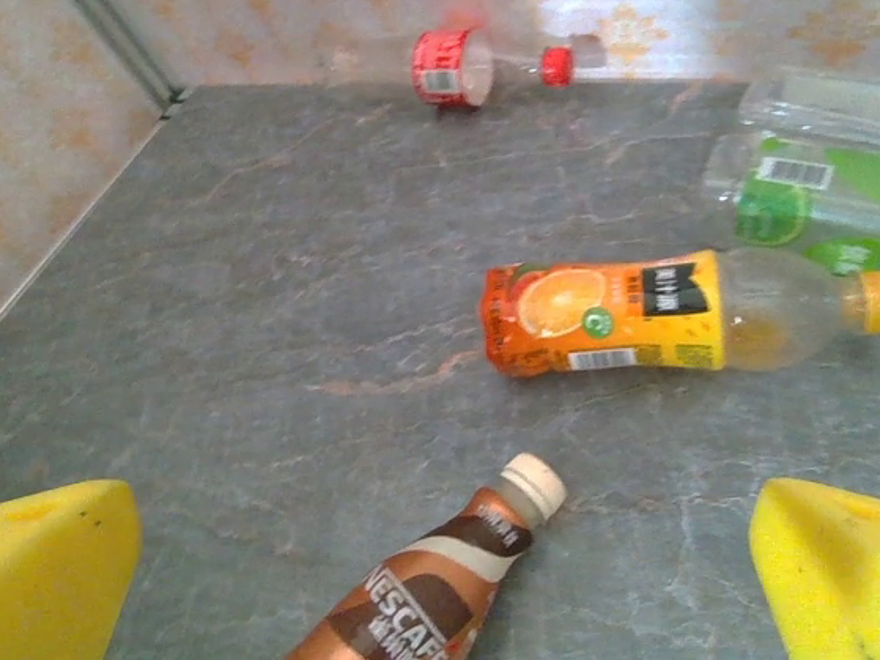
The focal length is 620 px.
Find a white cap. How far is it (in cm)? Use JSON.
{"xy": [528, 471], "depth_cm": 30.4}
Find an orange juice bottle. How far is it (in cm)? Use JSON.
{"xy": [756, 309], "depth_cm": 29.5}
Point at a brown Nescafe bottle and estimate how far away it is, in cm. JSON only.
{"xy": [421, 605], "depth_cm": 26.1}
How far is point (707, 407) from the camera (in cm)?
32.7
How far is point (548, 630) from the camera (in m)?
0.287
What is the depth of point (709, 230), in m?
0.391
